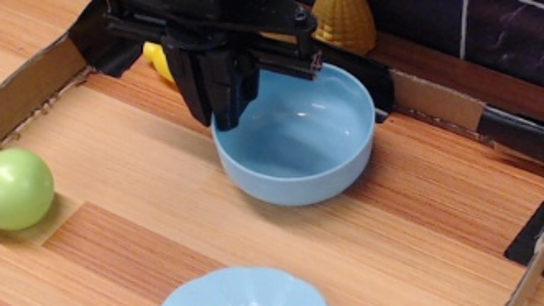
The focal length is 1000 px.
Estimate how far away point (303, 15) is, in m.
0.406
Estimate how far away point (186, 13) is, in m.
0.411
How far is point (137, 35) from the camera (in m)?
0.445
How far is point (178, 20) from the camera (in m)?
0.413
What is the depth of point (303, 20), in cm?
40.4
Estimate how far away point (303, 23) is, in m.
0.402
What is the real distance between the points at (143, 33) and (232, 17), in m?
0.055
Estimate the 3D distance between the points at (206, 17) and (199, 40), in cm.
2.4
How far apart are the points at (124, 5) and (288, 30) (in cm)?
8.7
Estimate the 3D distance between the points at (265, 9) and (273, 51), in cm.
1.9
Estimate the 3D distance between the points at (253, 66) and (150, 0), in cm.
5.1
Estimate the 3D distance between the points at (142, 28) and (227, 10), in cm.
5.1
